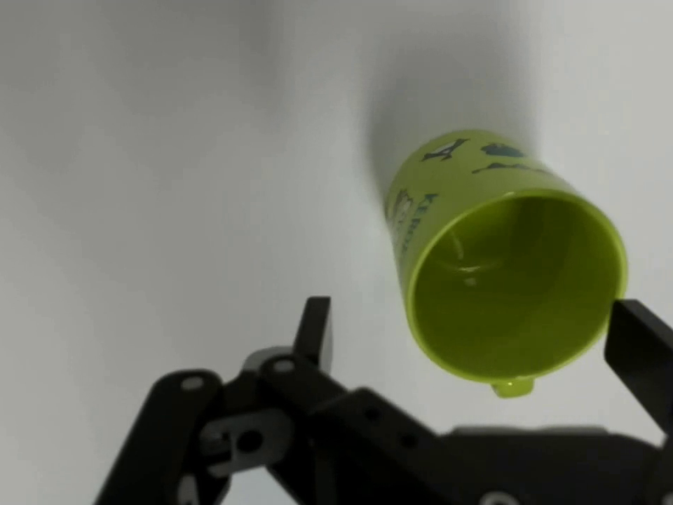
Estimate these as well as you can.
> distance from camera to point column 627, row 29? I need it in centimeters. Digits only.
23.5
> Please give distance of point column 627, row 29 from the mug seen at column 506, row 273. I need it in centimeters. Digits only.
13.0
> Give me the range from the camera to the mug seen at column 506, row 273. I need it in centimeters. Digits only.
26.4
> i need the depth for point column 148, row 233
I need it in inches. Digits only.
11.2
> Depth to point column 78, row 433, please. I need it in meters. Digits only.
0.349
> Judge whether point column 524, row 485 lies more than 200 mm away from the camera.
No.
